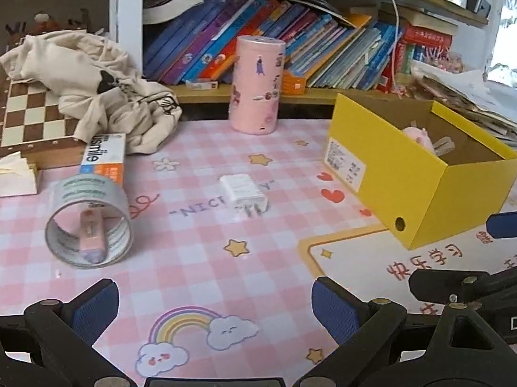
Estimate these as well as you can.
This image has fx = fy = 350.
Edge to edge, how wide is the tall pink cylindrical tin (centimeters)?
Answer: Around 8.1 centimeters across.
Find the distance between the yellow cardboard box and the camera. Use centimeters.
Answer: The depth is 34.2 centimeters.
